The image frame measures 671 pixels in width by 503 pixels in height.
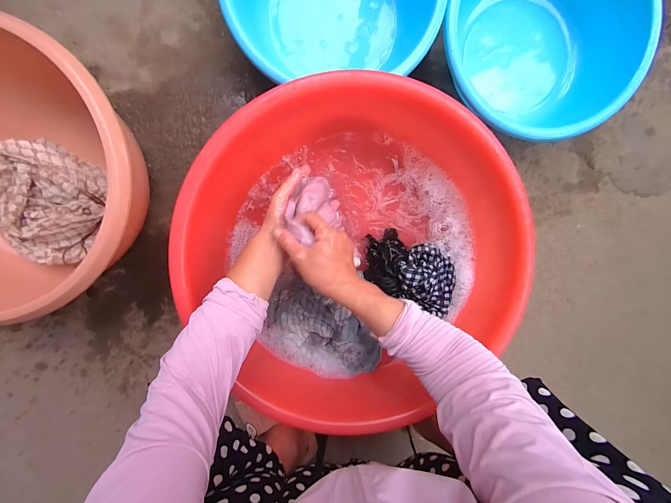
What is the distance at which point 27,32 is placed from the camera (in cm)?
36.9

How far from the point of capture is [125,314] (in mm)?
587

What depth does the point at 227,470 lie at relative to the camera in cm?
34.5

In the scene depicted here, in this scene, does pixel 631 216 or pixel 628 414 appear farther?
pixel 628 414

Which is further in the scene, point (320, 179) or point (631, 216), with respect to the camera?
point (631, 216)

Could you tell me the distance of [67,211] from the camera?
1.646ft

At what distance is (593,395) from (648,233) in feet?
1.293

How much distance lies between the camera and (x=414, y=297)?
0.525 meters

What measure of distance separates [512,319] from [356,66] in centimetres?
52.2

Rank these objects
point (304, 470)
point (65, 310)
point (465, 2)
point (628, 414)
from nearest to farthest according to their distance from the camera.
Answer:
1. point (304, 470)
2. point (465, 2)
3. point (65, 310)
4. point (628, 414)

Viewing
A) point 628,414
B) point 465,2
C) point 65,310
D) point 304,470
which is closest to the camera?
point 304,470

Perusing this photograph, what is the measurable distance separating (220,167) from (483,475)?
461 millimetres

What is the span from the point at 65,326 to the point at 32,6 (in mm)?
596

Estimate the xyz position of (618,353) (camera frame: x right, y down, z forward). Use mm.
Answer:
(663, 238, 677)

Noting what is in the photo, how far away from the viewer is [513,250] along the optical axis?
459 mm

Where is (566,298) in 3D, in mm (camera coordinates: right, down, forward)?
(512, 104, 640)

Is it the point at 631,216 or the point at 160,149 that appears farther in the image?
the point at 631,216

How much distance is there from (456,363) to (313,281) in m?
0.196

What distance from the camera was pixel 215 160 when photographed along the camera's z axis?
395 millimetres

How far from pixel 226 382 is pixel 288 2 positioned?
617 millimetres

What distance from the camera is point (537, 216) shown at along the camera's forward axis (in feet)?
2.034

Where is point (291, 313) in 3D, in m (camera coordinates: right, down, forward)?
(-0.081, 0.115, 0.532)

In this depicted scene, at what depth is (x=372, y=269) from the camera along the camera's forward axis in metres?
0.549
